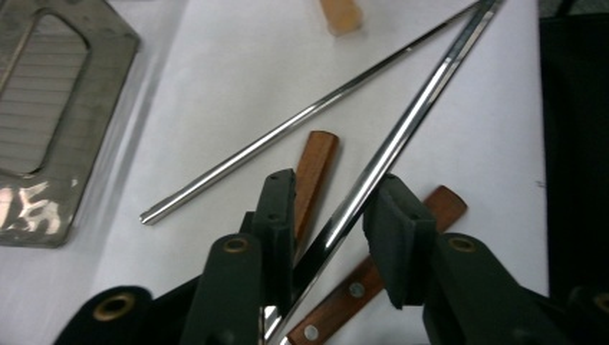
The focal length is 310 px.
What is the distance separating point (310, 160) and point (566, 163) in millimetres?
120

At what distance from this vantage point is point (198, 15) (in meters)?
0.216

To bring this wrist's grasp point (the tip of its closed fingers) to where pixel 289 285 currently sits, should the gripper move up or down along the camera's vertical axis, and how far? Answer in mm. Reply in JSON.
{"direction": "down", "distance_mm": 20}

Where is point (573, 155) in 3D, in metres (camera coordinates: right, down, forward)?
(0.127, -0.008, 0.145)

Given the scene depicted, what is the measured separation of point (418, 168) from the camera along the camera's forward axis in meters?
0.154

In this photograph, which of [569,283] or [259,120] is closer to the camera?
[569,283]

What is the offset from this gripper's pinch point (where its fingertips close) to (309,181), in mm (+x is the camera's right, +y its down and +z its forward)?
(-7, -3, 39)

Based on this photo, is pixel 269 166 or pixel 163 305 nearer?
pixel 163 305

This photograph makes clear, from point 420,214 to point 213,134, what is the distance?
0.462 ft

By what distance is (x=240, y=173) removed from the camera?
0.173 m

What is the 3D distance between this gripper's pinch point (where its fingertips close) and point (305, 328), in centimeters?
6.4

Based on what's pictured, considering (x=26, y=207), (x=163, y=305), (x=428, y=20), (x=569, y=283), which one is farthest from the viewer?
(x=428, y=20)

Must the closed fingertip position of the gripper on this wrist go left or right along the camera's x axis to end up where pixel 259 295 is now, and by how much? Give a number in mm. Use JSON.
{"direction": "left", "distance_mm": 18}

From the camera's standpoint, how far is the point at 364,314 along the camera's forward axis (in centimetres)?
14.0

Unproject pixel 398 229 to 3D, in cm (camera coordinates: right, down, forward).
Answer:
(2.3, 1.4, 7.6)

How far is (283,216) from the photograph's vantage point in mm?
77

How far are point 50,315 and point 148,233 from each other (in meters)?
0.068

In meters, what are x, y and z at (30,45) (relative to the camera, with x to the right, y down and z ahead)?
(-0.132, -0.062, 0.149)

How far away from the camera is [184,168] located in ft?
0.593

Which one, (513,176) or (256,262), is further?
(513,176)

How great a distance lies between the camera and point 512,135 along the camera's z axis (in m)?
0.151

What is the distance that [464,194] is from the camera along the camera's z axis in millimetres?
147

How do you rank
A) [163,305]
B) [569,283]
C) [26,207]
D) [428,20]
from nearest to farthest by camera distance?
[163,305], [569,283], [26,207], [428,20]

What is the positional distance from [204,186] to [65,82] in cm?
9.3

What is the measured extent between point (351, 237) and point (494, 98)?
0.102 meters

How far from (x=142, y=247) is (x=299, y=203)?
93 millimetres

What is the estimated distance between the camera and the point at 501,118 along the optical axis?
154mm
